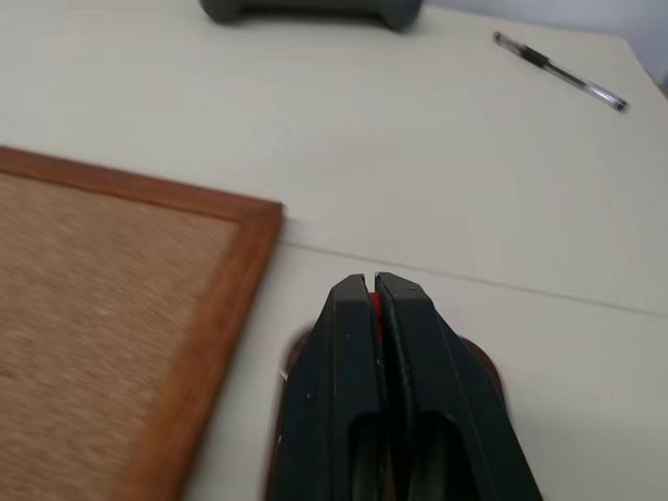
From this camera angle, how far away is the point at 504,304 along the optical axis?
202 millimetres

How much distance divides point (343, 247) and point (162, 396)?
10.9 cm

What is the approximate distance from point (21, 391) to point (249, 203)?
122mm

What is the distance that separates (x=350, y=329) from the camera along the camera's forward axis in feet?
0.230

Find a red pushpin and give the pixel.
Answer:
(375, 303)

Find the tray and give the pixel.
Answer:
(485, 365)

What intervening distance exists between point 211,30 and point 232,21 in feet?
0.095

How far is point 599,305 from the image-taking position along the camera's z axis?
0.209 meters

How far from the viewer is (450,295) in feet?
0.661

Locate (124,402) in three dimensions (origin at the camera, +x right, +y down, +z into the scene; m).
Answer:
(-0.072, 0.054, 0.144)

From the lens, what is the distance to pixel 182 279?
7.10 inches

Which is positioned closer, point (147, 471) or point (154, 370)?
point (147, 471)

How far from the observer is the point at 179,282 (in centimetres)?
17.9

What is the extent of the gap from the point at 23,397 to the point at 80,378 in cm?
1.8

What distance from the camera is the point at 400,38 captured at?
39.8cm

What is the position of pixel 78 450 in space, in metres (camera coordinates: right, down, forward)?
(-0.082, 0.066, 0.133)

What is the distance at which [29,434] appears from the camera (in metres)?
0.135

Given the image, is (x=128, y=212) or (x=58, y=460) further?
(x=128, y=212)

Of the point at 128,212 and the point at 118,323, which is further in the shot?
the point at 128,212
